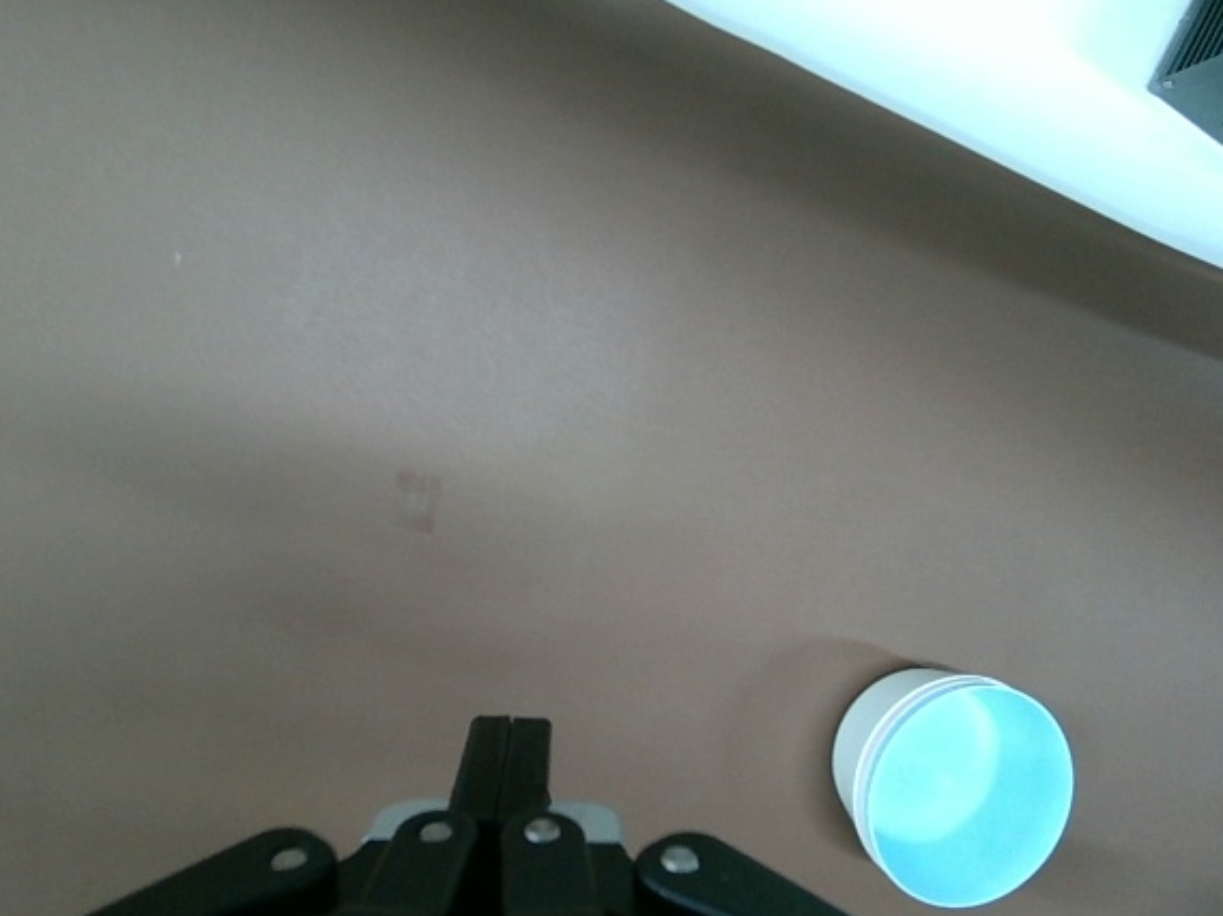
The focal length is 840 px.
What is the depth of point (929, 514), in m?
0.47
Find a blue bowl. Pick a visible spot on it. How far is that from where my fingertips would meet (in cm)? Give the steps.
Where the fingertips would meet: pixel (508, 765), depth ≈ 16.4 cm
Blue bowl: pixel (966, 800), depth ≈ 47.2 cm
Forward = object depth - fingertip depth = 47.2 - 16.4 = 30.8 cm
Right of the fingertips ≈ 24.2 cm
Down from the fingertips ≈ 13.8 cm
Total distance = √(forward² + right² + down²) = √(30.8² + 24.2² + 13.8²) = 41.5 cm
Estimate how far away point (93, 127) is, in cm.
37.7
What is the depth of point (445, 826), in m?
0.12
